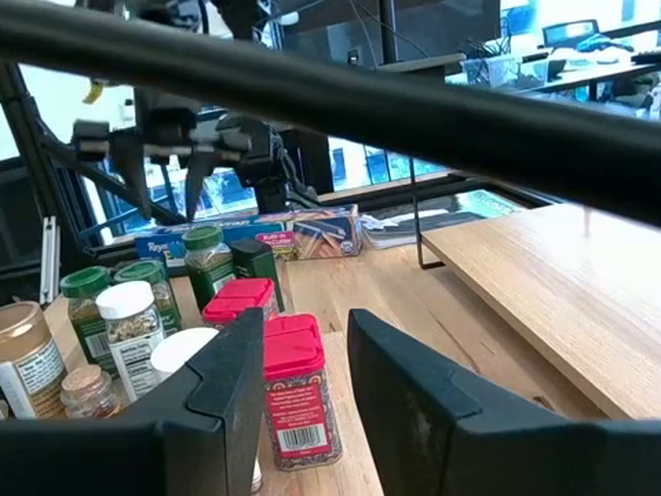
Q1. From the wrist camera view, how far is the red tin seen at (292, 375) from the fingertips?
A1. 0.169 m

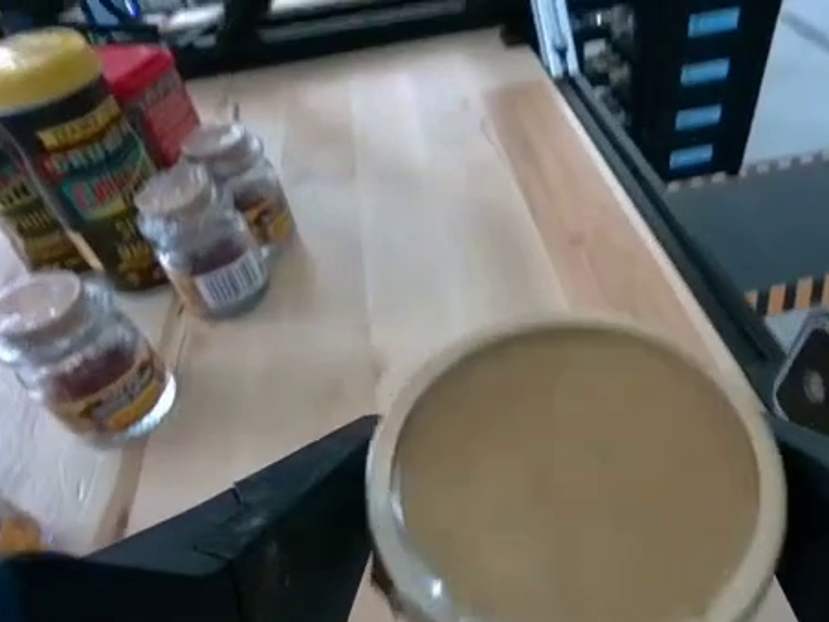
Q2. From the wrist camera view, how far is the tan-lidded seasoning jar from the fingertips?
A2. 0.022 m

